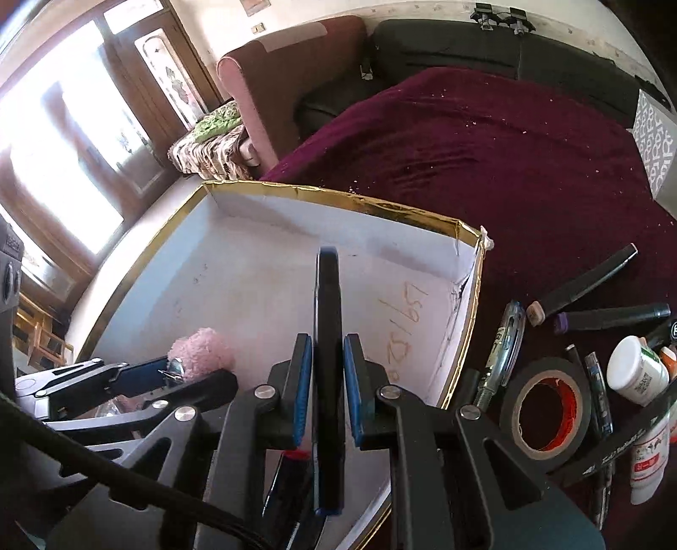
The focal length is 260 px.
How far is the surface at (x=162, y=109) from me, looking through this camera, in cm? about 190.1 centimetres
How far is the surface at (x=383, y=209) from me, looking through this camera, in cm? about 14.2 centimetres
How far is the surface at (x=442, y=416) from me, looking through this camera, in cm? about 6.8 centimetres
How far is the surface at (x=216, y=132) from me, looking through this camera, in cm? about 155.7 centimetres
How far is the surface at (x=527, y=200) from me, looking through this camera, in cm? about 16.0 centimetres
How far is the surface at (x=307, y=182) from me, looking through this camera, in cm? about 23.6 centimetres
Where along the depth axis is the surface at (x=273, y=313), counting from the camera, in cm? about 16.2 centimetres
